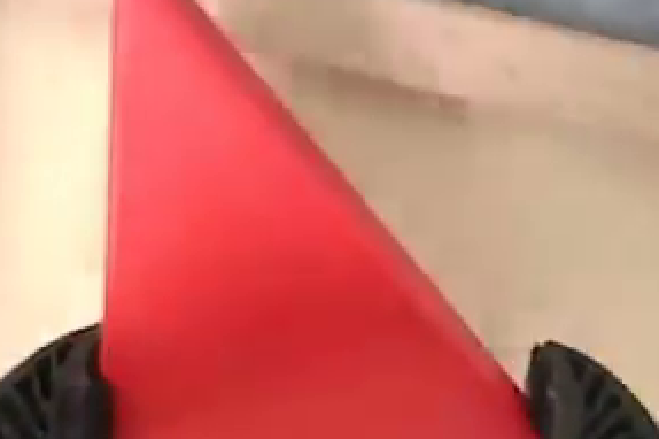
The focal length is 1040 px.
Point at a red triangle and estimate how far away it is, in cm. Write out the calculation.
Pixel: (308, 407)
Opposite edges: (105, 325), (474, 339)
Size in pixels = sqrt((474 - 105)^2 + (339 - 325)^2) = 369 px
Physical size ≈ 3.9 cm
Distance = focal length * physical size / size in pixels = 1040 * 3.9 / 369 = 11.0 cm
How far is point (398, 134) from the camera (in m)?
0.14
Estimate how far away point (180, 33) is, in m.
0.09
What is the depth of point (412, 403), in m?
0.11
